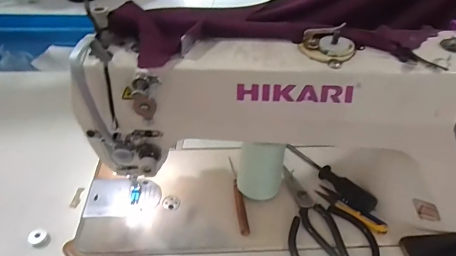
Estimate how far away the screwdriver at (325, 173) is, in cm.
50.4
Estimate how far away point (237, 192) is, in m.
0.486
